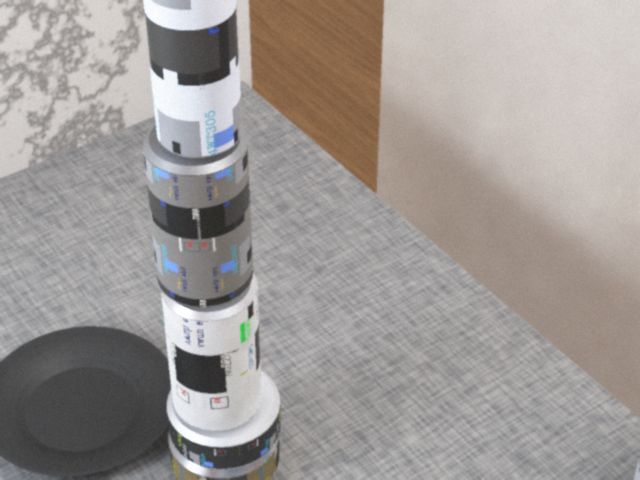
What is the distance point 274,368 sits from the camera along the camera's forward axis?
1115 millimetres

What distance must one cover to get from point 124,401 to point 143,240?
0.201 m

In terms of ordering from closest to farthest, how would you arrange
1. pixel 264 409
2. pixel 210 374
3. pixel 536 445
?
1. pixel 210 374
2. pixel 264 409
3. pixel 536 445

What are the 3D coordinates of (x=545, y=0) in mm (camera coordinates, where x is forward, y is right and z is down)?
(1288, 219, -232)

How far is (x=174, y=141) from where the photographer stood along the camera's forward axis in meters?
0.810

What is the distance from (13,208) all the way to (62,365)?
8.78 inches

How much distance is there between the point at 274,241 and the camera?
48.56 inches

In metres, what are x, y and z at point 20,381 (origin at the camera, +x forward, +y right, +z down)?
(1.090, -0.246, 0.116)

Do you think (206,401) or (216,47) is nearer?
(216,47)

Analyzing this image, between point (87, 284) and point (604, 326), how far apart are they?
56.3 cm

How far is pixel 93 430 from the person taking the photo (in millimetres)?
1059

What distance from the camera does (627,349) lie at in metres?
1.401

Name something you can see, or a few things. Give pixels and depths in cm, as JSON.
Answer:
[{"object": "plate", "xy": [82, 400], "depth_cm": 108.2}]

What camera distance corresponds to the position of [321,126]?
8.886ft

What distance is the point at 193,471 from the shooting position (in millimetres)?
995

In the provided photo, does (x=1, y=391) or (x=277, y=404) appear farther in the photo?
(x=1, y=391)

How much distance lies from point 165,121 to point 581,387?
47.0cm

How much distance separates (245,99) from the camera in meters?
1.400
